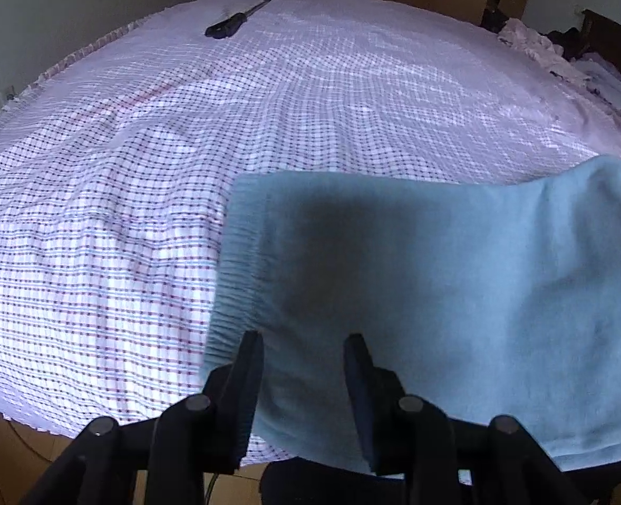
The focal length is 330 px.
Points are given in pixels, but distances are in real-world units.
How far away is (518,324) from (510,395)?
0.144ft

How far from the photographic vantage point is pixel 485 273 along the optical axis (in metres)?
0.180

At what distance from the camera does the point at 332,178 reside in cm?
19.0

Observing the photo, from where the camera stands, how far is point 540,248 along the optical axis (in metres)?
0.180

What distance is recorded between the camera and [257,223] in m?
0.182

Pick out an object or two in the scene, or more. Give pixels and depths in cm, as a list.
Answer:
- light blue pants (461, 299): 17.5 cm
- pink checked sheet (313, 109): 29.6 cm

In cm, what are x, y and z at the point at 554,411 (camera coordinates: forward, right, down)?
(13.7, 14.9, 9.5)

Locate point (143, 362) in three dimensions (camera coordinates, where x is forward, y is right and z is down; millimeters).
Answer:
(164, -98, 65)

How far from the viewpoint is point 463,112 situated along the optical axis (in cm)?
34.7

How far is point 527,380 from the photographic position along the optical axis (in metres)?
0.149

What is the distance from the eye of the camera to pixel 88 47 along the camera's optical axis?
1.385 feet

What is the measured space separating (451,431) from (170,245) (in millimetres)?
184

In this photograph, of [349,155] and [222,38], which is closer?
[349,155]

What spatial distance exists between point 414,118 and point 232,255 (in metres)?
0.255

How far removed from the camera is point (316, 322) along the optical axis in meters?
0.161

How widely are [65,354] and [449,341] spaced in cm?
23.9

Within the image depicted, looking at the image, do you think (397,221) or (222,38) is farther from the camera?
(222,38)

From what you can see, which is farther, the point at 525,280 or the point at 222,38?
the point at 222,38
